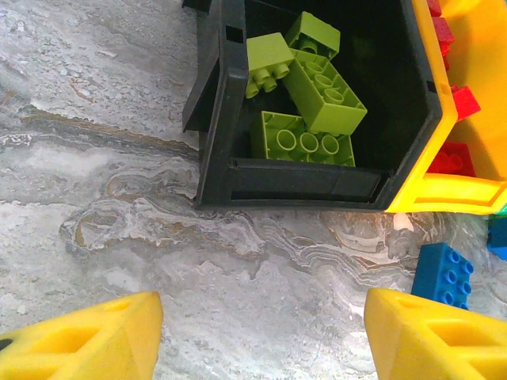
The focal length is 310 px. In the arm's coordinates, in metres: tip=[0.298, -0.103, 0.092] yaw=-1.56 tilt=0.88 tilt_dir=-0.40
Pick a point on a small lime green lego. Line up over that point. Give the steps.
Small lime green lego: pixel (270, 55)
Going straight down, the gripper lands at: (195, 304)
Offset right in the image ≈ 0.024 m
Offset up in the image ≈ 0.137 m
Image right, in the arm's axes = (cos(yaw), sin(yaw)) = (cos(-1.56), sin(-1.56)) = (0.011, -1.000)
Image up, in the arm's axes = (-sin(yaw), cos(yaw)) = (1.000, 0.011)
Move = offset right × image right + offset up × image up = 0.024 × (0.011, -1.000) + 0.137 × (1.000, 0.011) = (0.137, -0.022) m
Target = tip + move = (0.298, -0.103) + (0.137, -0.022) = (0.435, -0.125) m
Length of the move = √(0.137² + (-0.022)²) = 0.139 m
Lined up before the move (within 0.02 m)? 0.139 ≥ 0.02, so no
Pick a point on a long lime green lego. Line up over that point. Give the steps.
Long lime green lego: pixel (329, 107)
Going straight down, the gripper lands at: (195, 304)
Offset right in the image ≈ 0.056 m
Offset up in the image ≈ 0.104 m
Image right, in the arm's axes = (cos(yaw), sin(yaw)) = (cos(-1.56), sin(-1.56)) = (0.011, -1.000)
Image up, in the arm's axes = (-sin(yaw), cos(yaw)) = (1.000, 0.011)
Move = offset right × image right + offset up × image up = 0.056 × (0.011, -1.000) + 0.104 × (1.000, 0.011) = (0.105, -0.055) m
Target = tip + move = (0.298, -0.103) + (0.105, -0.055) = (0.403, -0.158) m
Length of the move = √(0.105² + (-0.055)²) = 0.119 m
Lined up before the move (within 0.02 m)? 0.119 ≥ 0.02, so no
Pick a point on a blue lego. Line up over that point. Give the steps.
Blue lego: pixel (442, 272)
Going straight down, the gripper lands at: (195, 304)
Offset right in the image ≈ 0.170 m
Offset up in the image ≈ 0.020 m
Image right, in the arm's axes = (cos(yaw), sin(yaw)) = (cos(-1.56), sin(-1.56)) = (0.011, -1.000)
Image up, in the arm's axes = (-sin(yaw), cos(yaw)) = (1.000, 0.011)
Move = offset right × image right + offset up × image up = 0.170 × (0.011, -1.000) + 0.020 × (1.000, 0.011) = (0.022, -0.170) m
Target = tip + move = (0.298, -0.103) + (0.022, -0.170) = (0.320, -0.273) m
Length of the move = √(0.022² + (-0.170)²) = 0.171 m
Lined up before the move (within 0.02 m)? 0.171 ≥ 0.02, so no
